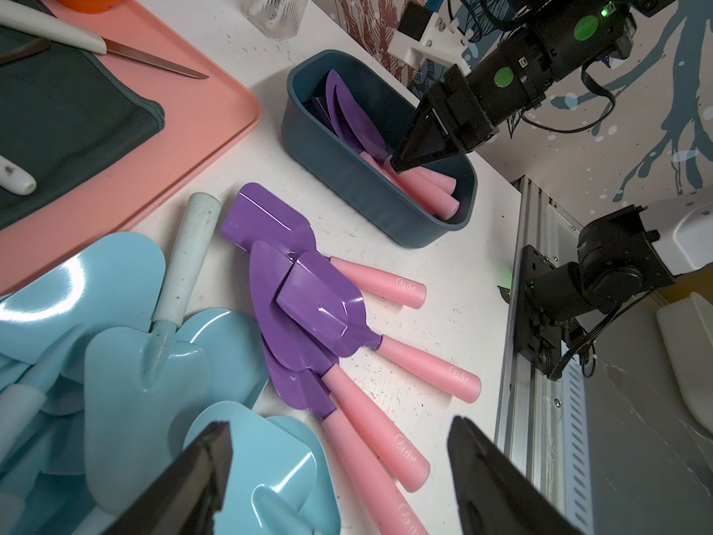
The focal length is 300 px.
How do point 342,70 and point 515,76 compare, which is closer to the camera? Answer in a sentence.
Point 515,76 is closer to the camera.

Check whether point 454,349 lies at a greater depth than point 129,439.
Yes

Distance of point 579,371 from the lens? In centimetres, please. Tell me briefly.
Somewhere near 43.1 centimetres.

